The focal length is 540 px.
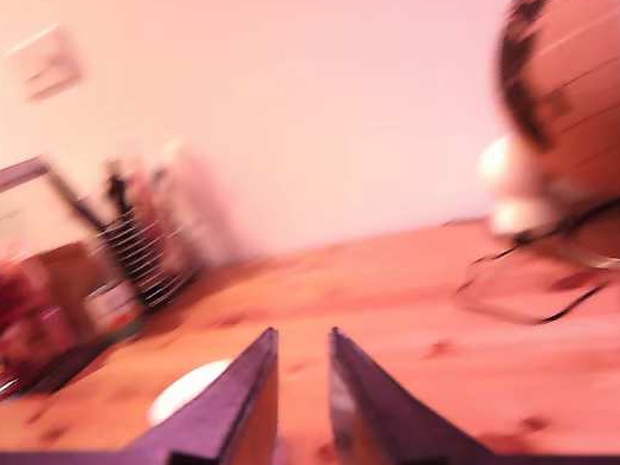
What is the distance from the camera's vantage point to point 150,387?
0.619 meters

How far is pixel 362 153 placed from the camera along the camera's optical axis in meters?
0.776

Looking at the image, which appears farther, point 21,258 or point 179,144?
point 179,144

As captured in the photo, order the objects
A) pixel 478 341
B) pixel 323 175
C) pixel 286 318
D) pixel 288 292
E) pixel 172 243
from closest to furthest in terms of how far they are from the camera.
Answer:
pixel 478 341
pixel 286 318
pixel 288 292
pixel 323 175
pixel 172 243

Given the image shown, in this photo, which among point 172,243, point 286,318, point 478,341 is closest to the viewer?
point 478,341

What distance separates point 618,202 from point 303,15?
0.451 metres

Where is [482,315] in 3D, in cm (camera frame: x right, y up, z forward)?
(16.4, -7.9, 52.0)

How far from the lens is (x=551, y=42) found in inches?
17.58

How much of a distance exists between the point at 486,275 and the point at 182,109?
53.2cm

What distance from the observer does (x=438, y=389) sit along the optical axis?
1.448 feet

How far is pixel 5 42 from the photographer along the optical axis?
36.33 inches

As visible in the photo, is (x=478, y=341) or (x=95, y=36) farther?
(x=95, y=36)

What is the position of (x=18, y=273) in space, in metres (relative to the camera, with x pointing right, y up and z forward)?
(-0.415, -0.059, 0.758)

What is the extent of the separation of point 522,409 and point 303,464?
16.6 centimetres

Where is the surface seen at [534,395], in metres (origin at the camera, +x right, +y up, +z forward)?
(0.162, -0.119, 0.398)

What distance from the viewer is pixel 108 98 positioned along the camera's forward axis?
896 millimetres

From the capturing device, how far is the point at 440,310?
1.818 ft

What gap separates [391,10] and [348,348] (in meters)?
0.640

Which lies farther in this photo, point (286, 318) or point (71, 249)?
point (71, 249)

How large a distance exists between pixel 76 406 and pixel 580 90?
626 millimetres

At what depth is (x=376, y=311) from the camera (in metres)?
0.600

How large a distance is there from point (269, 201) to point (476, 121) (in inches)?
13.49

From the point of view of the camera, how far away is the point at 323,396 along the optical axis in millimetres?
488
